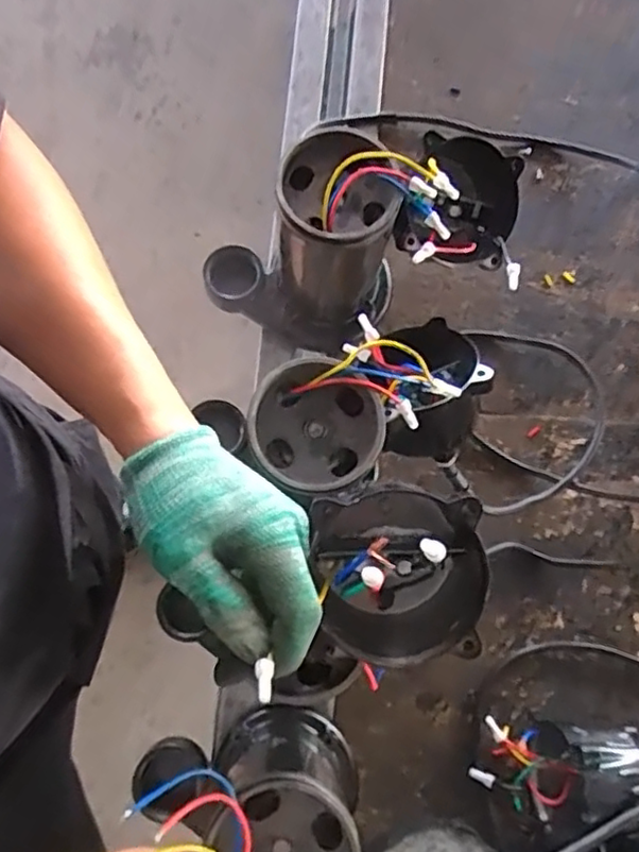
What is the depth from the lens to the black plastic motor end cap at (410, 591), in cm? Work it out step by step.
Edges: (399, 484), (399, 668)
Physical size parallel to the image plane ≈ 10.7 cm
Size in pixels = 668 - 484 = 184 px
Focal length ≈ 670 px
Distance = focal length × physical size / size in pixels = 670 × 10.7 / 184 = 39.0 cm
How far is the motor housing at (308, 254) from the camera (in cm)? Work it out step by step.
Edges: (382, 143), (247, 318)
Physical size parallel to the image plane ≈ 18.6 cm
Size in pixels = √((382 - 247)² + (318 - 143)²) = 221 px
Distance = focal length × physical size / size in pixels = 670 × 18.6 / 221 = 56.4 cm
